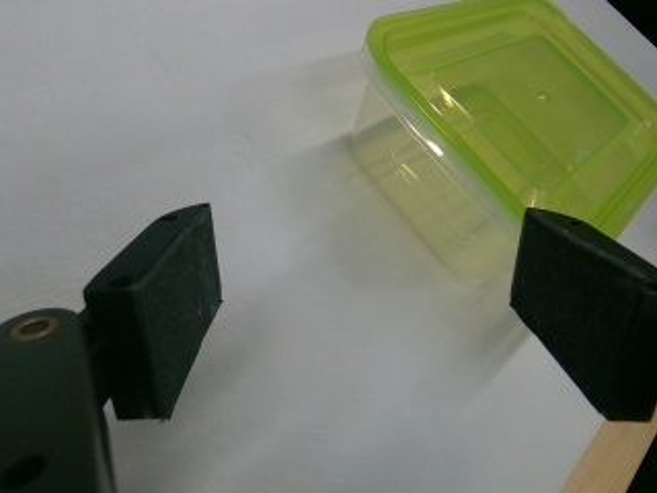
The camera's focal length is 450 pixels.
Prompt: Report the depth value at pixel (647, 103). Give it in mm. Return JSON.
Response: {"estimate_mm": 207}

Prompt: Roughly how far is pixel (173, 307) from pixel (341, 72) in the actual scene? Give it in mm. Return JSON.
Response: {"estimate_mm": 172}

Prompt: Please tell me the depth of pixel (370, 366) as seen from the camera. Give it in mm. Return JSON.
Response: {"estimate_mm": 146}

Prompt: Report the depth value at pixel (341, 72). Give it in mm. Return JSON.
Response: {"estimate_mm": 221}

